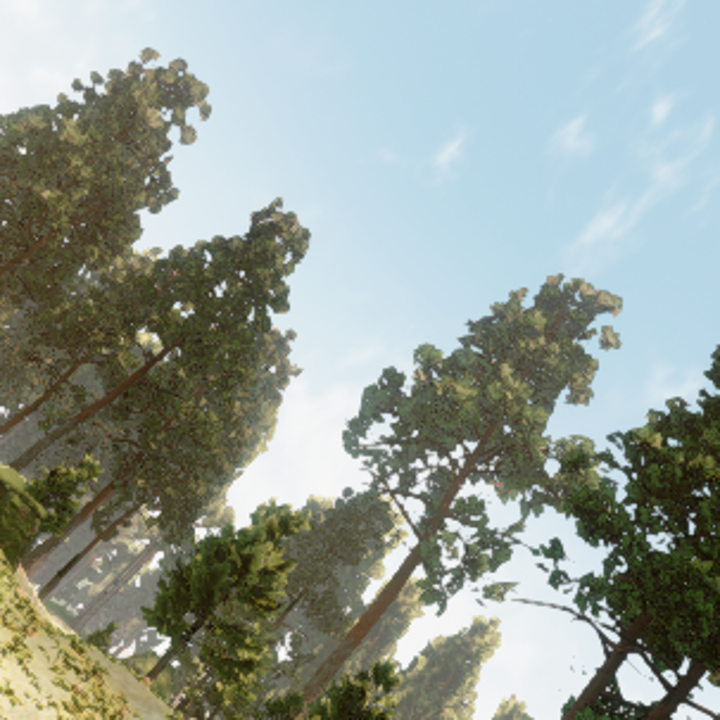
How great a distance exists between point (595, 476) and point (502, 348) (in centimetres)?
1572

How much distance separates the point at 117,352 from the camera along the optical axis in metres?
58.8

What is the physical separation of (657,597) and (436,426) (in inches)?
1943

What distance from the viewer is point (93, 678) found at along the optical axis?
80.4 ft

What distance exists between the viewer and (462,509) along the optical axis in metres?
65.4

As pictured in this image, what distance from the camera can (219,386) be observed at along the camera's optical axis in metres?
52.4

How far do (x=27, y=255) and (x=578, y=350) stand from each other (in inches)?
2095

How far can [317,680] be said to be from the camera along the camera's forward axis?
2418 inches

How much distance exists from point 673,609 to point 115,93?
5839cm

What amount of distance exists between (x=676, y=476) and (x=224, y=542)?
58.3 feet

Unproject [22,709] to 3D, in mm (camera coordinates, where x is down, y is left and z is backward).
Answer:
(9406, 9209, -19791)

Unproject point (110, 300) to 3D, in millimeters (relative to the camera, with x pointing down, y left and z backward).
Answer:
(-4991, 20835, -60010)

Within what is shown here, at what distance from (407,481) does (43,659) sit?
58549 millimetres

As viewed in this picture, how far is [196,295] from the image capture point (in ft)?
170

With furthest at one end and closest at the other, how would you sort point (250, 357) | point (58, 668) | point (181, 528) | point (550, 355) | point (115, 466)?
1. point (550, 355)
2. point (250, 357)
3. point (181, 528)
4. point (115, 466)
5. point (58, 668)

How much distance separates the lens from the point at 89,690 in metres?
23.3

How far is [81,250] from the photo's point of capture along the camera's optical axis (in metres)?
57.3

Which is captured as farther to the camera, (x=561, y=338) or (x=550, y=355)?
(x=561, y=338)

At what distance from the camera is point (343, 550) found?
246ft

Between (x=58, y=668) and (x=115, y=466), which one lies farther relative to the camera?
(x=115, y=466)

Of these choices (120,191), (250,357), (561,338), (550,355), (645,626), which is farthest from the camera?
(561,338)

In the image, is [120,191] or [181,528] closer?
[120,191]

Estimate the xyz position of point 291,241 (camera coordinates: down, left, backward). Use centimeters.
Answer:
(-902, 554, -5639)
